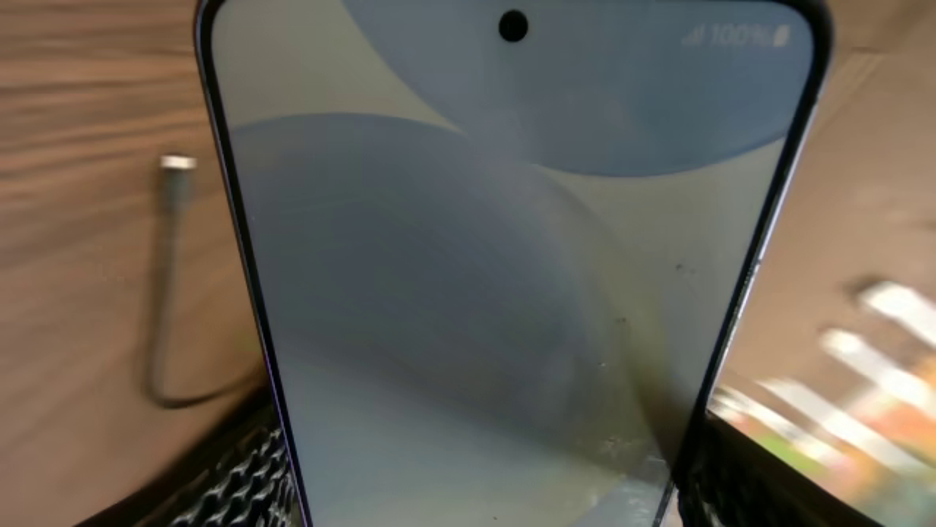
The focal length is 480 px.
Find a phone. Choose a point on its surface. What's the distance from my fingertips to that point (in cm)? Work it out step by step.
Where the fingertips would meet: at (464, 432), depth ≈ 9.5 cm
Phone: at (508, 163), depth ≈ 6.3 cm
Forward = object depth − fingertip depth = 6.3 − 9.5 = -3.2 cm
Right of the fingertips ≈ 0.6 cm
Down from the fingertips ≈ -4.7 cm
Distance = √(forward² + right² + down²) = √((-3.2)² + 0.6² + (-4.7)²) = 5.7 cm
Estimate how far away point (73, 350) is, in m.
0.241
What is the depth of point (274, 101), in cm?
6.1
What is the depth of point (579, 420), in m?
0.080
